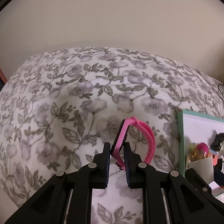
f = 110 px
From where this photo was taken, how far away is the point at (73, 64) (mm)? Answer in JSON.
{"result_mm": 369}
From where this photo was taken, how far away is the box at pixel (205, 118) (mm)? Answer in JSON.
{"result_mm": 220}
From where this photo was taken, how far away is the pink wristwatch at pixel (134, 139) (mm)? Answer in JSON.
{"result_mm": 217}
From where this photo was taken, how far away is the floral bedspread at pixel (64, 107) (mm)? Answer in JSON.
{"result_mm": 264}
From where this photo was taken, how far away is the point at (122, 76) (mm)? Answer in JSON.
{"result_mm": 304}
